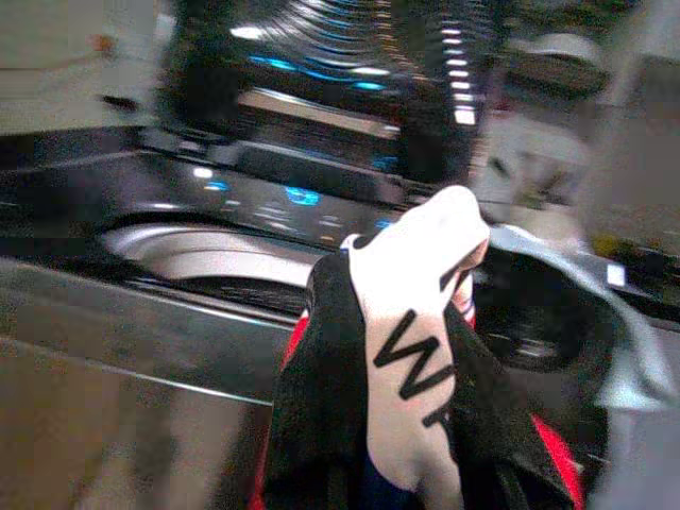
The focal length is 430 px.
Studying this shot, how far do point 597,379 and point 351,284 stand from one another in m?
0.272

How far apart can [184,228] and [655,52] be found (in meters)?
1.059

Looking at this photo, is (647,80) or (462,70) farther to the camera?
(647,80)

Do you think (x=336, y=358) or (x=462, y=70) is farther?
(x=462, y=70)

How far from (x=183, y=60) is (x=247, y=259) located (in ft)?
0.905

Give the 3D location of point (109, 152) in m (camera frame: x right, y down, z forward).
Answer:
(-0.278, -0.118, 0.516)

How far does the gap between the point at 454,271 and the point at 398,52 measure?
1.813ft

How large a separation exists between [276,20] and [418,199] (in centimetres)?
29.9

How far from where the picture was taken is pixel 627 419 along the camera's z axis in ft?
0.835

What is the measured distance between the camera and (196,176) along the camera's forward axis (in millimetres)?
588

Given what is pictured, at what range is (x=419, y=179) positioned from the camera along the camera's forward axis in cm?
59.2

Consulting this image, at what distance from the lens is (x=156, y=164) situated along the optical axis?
573 millimetres

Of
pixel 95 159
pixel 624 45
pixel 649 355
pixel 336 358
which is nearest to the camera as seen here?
pixel 336 358

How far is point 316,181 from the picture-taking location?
1.962 ft

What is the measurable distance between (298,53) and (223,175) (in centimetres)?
18.9

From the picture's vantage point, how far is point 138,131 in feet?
1.891

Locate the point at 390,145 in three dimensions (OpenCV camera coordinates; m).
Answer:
(0.067, -0.142, 0.581)

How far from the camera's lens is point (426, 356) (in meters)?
0.061

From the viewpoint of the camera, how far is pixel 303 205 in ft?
1.986

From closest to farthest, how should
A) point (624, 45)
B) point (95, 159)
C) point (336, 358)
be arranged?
point (336, 358)
point (95, 159)
point (624, 45)

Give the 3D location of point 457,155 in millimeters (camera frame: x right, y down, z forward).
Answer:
(156, -126, 575)

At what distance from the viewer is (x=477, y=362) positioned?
65 millimetres

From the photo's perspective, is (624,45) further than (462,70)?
Yes
